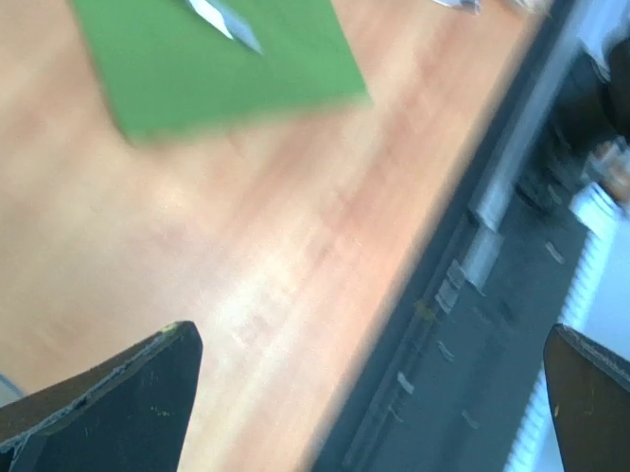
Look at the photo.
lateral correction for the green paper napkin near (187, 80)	Left
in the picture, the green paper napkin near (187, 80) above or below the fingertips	Above
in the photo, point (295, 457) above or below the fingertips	Below
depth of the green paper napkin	427 mm
